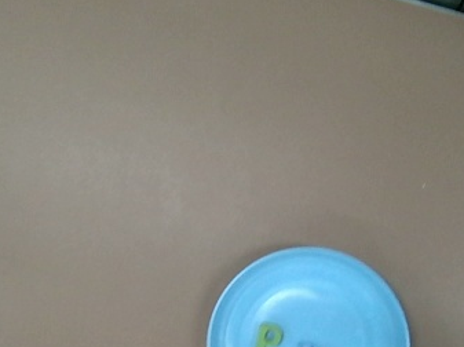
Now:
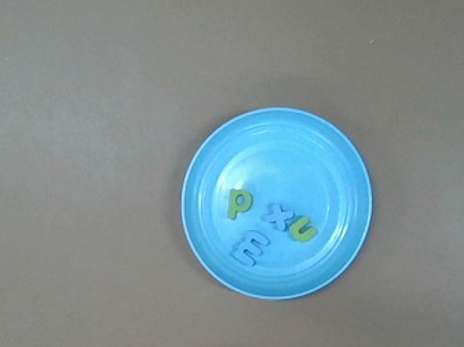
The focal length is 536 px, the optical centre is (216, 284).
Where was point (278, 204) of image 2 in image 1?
[310, 344]
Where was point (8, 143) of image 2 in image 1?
[48, 249]
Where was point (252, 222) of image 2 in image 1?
out of view
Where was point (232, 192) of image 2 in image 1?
[262, 325]
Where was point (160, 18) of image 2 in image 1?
[210, 145]
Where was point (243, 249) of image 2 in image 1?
out of view
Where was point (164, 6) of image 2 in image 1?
[215, 133]
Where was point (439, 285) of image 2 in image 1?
out of view
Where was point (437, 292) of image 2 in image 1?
out of view
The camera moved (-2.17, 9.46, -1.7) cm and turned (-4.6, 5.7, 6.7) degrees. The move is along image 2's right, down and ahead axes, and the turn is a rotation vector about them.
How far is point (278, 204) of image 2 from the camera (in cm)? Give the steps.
Match in image 1: (310, 344)
Lens distortion: small
Corrected for the turn = (310, 344) rotated by (4.6, -5.7, -6.7) degrees = (259, 292)
Parallax in y = 292 - 204 = 88 px
Pixels from centre = 292 - 284 = 8 px
Depth = (focal length * move down - pixels from centre * move ahead) / parallax = (536 * 9.46 - 8 * (-1.7)) / 88 = (5070.56 - (-13.6)) / 88 = 5084.16 / 88 = 57.8 cm
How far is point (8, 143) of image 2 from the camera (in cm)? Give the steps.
Match in image 1: (48, 249)
Lens distortion: small
Corrected for the turn = (48, 249) rotated by (4.6, -5.7, -6.7) degrees = (-20, 227)
Parallax in y = 227 - 143 = 84 px
Pixels from centre = 227 - 284 = -57 px
Depth = (focal length * move down - pixels from centre * move ahead) / parallax = (536 * 9.46 - (-57) * (-1.7)) / 84 = (5070.56 - 96.9) / 84 = 4973.66 / 84 = 59.2 cm
